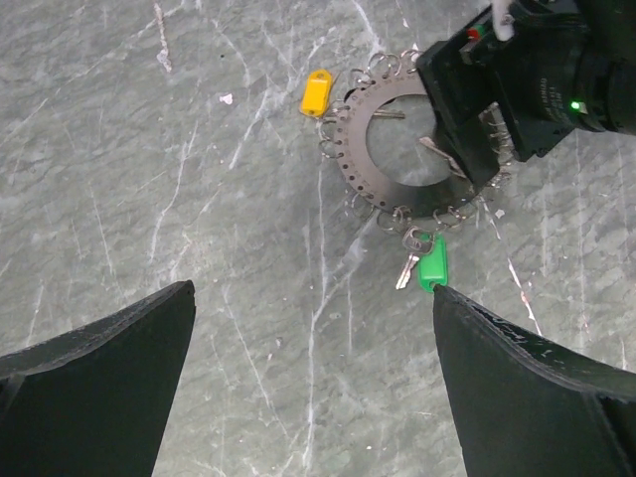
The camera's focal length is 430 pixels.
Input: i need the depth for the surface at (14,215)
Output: 38.3 cm
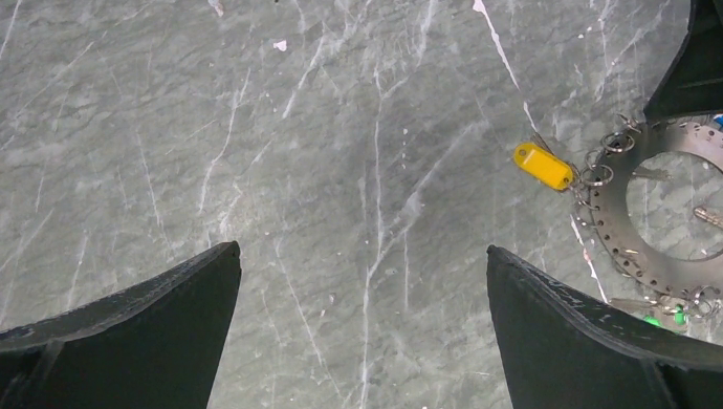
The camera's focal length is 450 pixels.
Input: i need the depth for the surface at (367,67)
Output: 38.6 cm
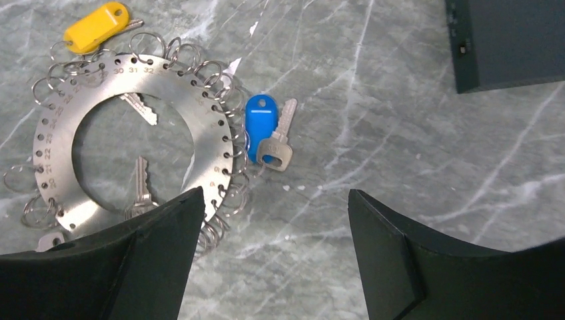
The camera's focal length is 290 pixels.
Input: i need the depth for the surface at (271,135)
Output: 20.5 cm
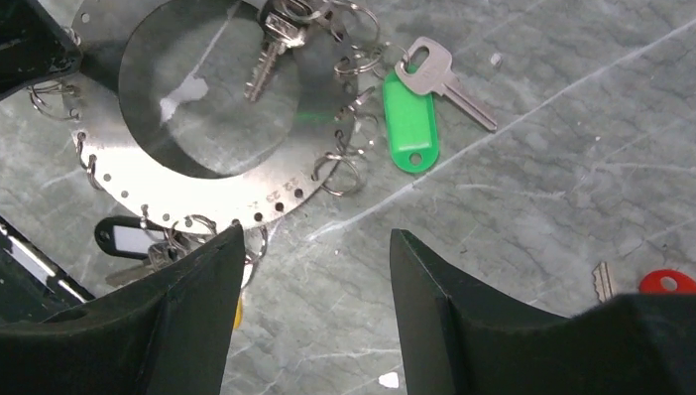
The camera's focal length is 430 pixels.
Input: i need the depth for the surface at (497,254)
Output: 20.2 cm
